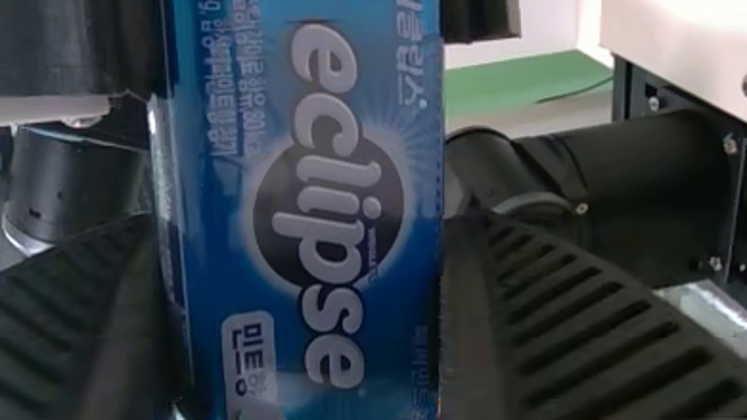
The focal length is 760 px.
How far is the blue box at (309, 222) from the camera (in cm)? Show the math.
Physical size ≈ 3.6 cm
Edge pixels: (163, 222), (439, 222)
Apparent size = 439 - 163 = 276 px
Depth = focal length · physical size / apparent size = 760 · 3.6 / 276 = 9.9 cm
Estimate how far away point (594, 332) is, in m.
0.09
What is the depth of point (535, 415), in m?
0.07
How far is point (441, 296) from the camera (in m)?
0.10
